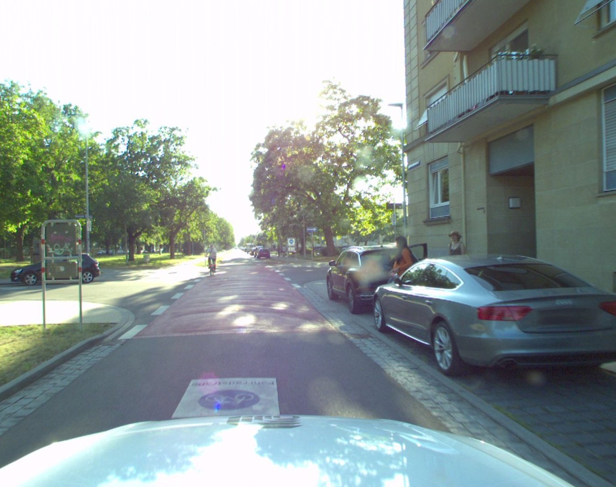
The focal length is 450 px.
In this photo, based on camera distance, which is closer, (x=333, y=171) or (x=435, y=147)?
(x=435, y=147)

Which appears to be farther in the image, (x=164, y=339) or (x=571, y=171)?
(x=571, y=171)

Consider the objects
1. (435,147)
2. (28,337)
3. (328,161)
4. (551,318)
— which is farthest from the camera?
(328,161)

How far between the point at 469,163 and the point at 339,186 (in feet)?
109

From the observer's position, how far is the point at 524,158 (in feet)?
40.7

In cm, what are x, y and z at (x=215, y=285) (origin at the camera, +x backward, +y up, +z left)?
(-1762, -168, 383)

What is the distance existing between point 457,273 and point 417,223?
13523 mm

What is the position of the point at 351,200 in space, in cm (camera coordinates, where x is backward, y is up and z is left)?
(-4272, 403, -384)

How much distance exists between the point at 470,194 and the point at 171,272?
19313 mm

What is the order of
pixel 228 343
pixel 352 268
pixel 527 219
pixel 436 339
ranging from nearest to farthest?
pixel 436 339, pixel 228 343, pixel 352 268, pixel 527 219

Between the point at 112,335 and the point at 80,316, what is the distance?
8.33 ft

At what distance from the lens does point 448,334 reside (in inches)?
212

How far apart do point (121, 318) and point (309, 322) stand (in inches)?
179

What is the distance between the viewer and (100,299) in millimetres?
13937

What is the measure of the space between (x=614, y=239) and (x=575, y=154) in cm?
206

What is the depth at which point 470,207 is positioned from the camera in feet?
48.9

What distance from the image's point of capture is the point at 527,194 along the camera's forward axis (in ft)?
46.4

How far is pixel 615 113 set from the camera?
379 inches

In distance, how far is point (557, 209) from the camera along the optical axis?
1107cm

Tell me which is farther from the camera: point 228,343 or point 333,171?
point 333,171

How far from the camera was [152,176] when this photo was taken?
1671 inches

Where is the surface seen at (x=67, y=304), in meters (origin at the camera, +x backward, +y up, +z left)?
(-12.46, -1.80, 7.17)

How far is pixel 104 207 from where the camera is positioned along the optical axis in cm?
3010
